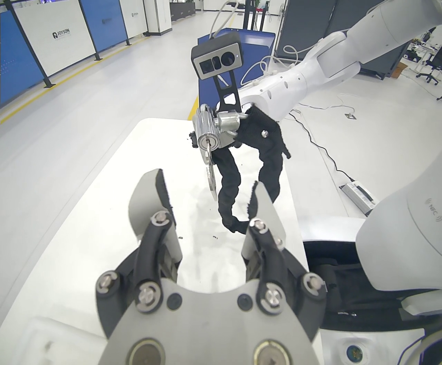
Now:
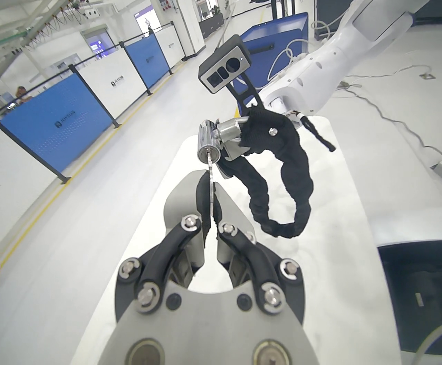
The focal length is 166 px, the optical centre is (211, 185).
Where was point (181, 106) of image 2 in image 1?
[134, 84]
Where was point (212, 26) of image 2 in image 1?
[182, 12]
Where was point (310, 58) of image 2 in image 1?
[280, 76]
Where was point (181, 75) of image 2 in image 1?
[140, 50]
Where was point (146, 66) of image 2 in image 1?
[100, 28]
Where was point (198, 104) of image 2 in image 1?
[155, 87]
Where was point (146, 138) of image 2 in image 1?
[85, 108]
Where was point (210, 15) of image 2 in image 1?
[183, 0]
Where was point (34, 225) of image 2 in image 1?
out of view
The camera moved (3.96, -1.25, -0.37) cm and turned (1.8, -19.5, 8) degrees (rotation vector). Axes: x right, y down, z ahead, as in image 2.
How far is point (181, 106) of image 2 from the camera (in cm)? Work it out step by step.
Match in image 1: (134, 84)
Lens distortion: small
Without the rotation = (134, 84) rotated by (-1.8, 19.5, -8) degrees = (185, 107)
Disparity in x = 185 - 181 = 4 px, too small to triangulate
Depth by eye ≈ 288.8 cm
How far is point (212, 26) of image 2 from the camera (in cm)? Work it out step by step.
Match in image 1: (182, 12)
Lens distortion: too large to triangulate
Depth by eye ≈ 549.9 cm
